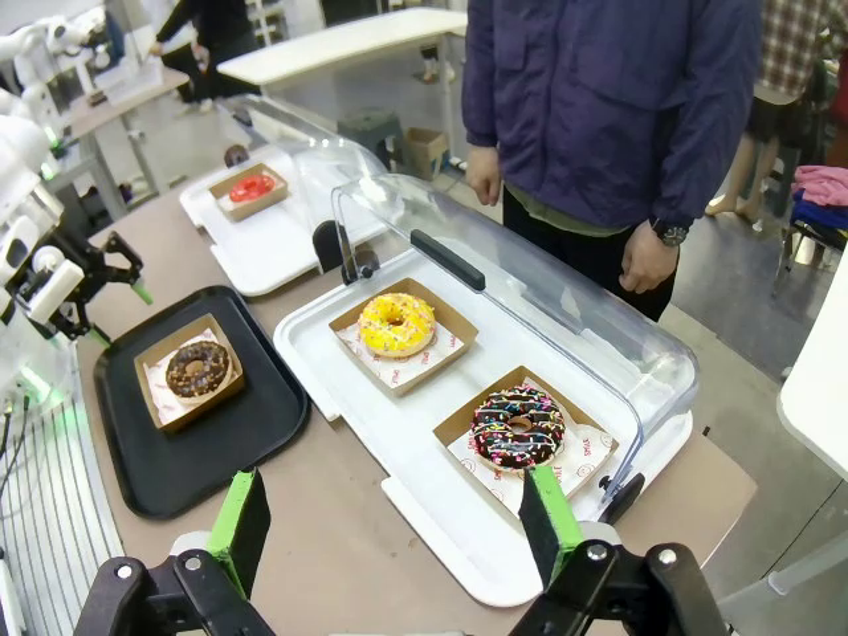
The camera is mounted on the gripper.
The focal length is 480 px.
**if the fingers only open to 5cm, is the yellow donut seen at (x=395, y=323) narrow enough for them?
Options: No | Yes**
No

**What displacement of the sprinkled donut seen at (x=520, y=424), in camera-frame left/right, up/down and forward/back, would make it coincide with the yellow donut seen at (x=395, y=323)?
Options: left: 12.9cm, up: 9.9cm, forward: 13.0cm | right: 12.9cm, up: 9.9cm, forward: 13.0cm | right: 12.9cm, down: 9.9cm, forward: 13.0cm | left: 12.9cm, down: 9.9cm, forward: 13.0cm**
left: 12.9cm, up: 9.9cm, forward: 13.0cm

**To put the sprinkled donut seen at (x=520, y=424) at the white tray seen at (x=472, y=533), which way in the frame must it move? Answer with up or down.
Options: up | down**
down

